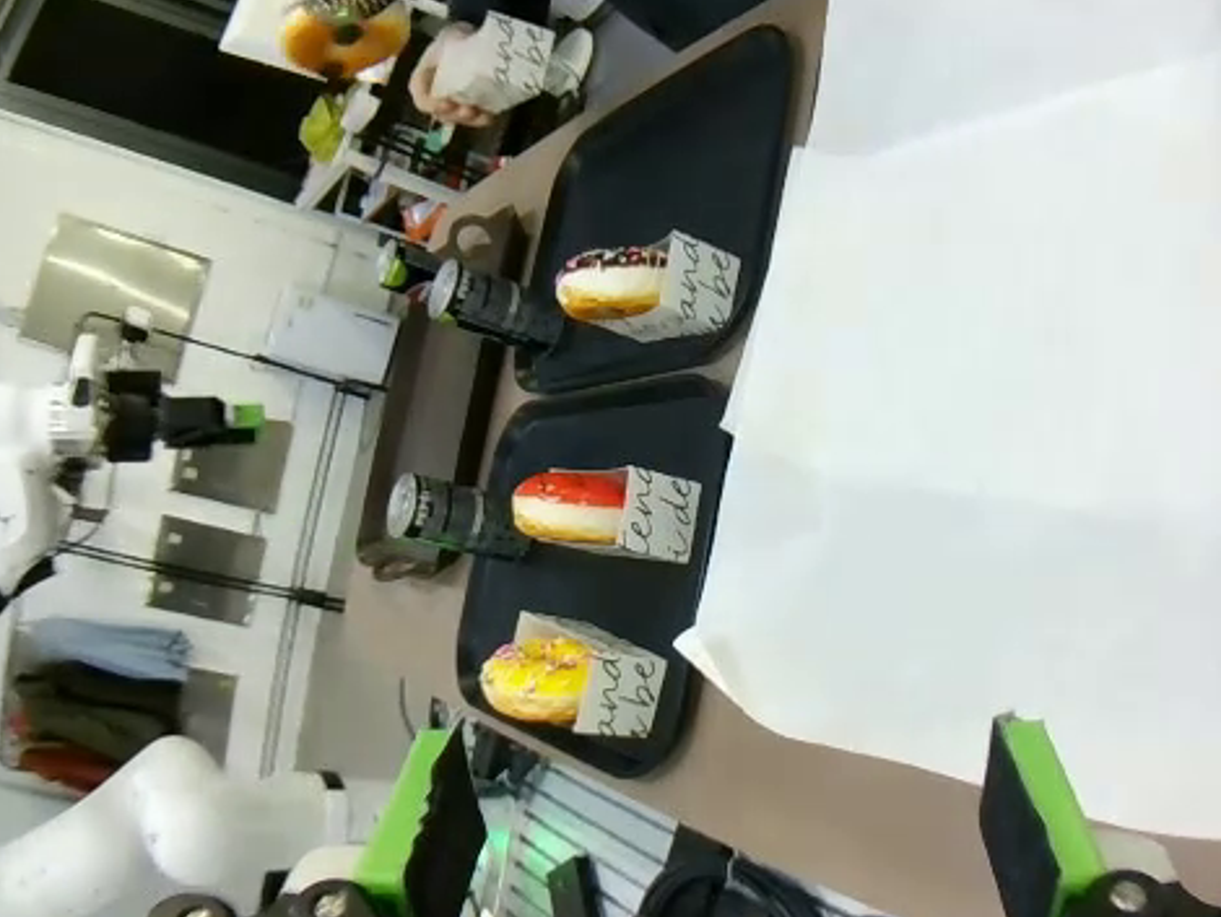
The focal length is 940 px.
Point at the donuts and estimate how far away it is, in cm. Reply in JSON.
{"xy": [614, 284], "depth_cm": 58.7}
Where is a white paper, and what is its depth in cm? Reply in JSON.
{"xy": [1040, 346], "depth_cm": 39.1}
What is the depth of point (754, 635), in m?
0.472
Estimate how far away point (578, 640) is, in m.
0.585
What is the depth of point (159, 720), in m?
3.378
